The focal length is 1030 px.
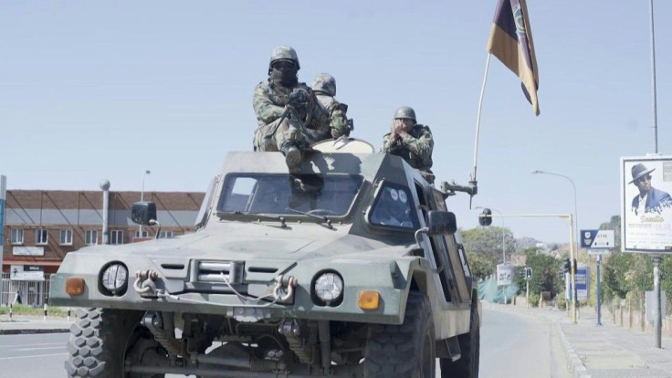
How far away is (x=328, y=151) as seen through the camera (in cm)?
914

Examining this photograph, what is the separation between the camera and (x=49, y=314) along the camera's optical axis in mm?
49000

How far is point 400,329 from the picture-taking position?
272 inches

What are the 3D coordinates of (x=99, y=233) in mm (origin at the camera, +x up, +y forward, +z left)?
(-3082, 71625, 16491)

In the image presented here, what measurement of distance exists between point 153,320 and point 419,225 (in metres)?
2.54

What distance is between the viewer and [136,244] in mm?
7934

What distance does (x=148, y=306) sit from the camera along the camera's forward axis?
274 inches

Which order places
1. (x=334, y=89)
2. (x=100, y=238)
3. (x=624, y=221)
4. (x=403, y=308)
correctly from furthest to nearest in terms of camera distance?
(x=100, y=238) > (x=624, y=221) > (x=334, y=89) > (x=403, y=308)

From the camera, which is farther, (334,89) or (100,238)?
(100,238)

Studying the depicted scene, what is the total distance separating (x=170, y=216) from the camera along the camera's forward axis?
70.1 m

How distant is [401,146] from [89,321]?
461cm

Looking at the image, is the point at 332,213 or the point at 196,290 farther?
the point at 332,213

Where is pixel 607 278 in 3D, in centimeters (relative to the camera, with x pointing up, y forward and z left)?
(-526, 6084, -1606)

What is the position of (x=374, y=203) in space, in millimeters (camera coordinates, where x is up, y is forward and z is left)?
(-117, 8484, -320)

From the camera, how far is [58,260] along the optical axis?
2820 inches

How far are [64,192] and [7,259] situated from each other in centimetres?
608

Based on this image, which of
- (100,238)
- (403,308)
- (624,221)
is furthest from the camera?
(100,238)

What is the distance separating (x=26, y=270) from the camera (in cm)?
7012

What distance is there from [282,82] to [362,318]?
11.6 ft

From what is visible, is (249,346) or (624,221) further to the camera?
(624,221)

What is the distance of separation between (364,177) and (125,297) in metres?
2.46

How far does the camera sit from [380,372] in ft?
22.1

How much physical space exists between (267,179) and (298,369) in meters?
2.10
